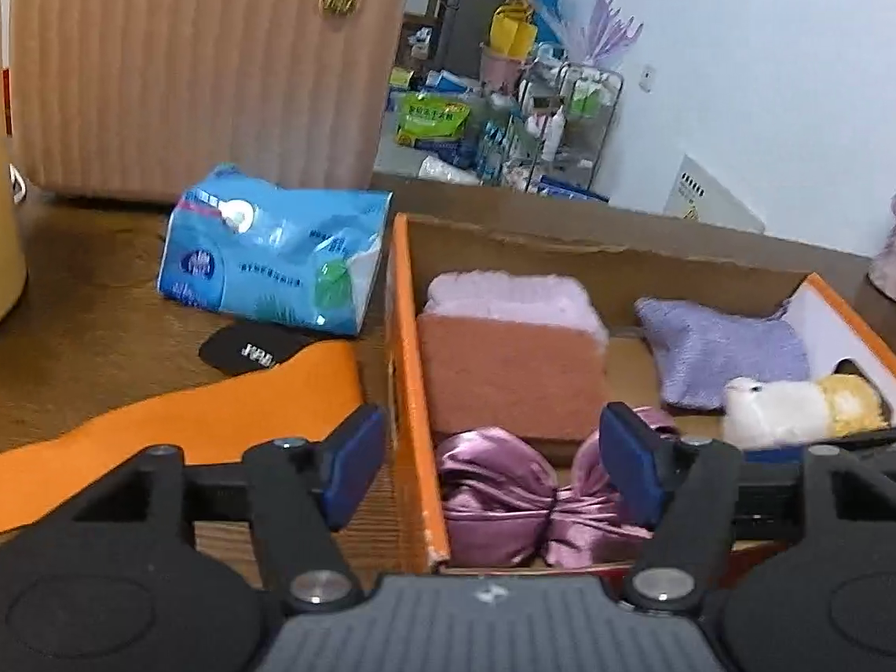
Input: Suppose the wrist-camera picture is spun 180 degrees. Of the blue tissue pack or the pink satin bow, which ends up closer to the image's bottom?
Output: The blue tissue pack
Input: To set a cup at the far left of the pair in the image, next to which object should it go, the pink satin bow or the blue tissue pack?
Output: The blue tissue pack
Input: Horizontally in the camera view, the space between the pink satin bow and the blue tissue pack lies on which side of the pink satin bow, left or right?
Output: Left
